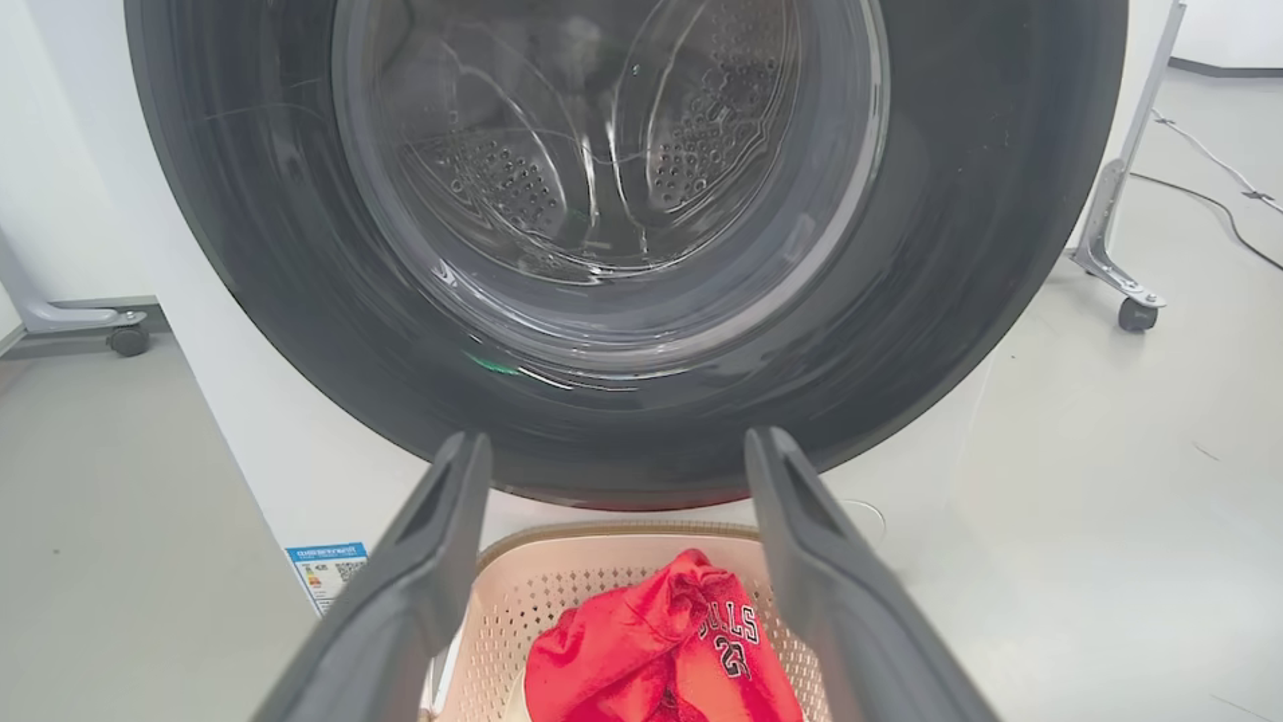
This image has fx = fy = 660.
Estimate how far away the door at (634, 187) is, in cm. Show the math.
True span ~ 45.4 cm
Endpoints: (169, 187), (1090, 187)
Apparent span = 1090 - 169 = 921 px
Depth = focal length * true span / apparent span = 660 * 45.4 / 921 = 32.5 cm
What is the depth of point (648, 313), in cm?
44.8
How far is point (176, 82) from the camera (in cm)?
31.0
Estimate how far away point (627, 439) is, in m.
0.44
